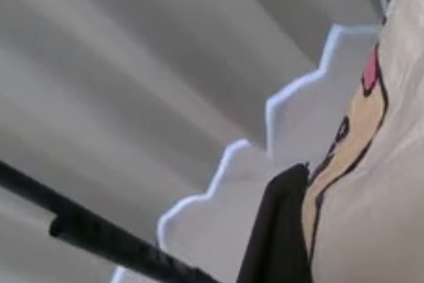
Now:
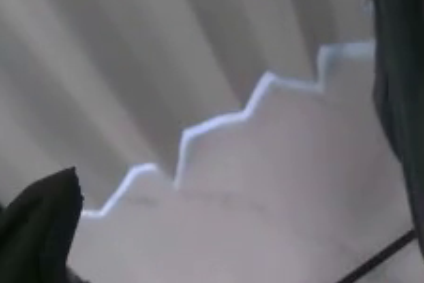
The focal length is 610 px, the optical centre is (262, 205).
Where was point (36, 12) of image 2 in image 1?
[105, 30]
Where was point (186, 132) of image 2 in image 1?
[269, 101]
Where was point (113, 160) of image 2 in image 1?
[210, 144]
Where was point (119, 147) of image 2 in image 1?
[211, 132]
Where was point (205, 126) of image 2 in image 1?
[286, 91]
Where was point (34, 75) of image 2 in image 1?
[118, 87]
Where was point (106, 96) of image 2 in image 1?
[185, 89]
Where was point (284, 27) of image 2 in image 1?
out of view
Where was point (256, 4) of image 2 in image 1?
out of view
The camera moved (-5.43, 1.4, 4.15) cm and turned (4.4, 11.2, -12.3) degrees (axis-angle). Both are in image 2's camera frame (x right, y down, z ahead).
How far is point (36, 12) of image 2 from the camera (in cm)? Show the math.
Match in image 1: (105, 30)
Lens distortion: small
With the camera's turn undone = (105, 30) rotated by (-4.4, -11.2, 12.3) degrees = (15, 26)
Parallax in x = 15 - 36 = -21 px
Pixels from centre = 15 - 262 = -247 px
Depth = (focal length * move right - pixels from centre * move ahead) / parallax = (610 * (-5.43) - (-247) * 4.15) / (-21) = (-3312.3 - (-1025.05)) / (-21) = -2287.25 / (-21) = 108.9 cm
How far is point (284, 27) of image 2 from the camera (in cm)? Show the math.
Match in image 1: out of view, so can't triangulate
Depth: about 134.7 cm
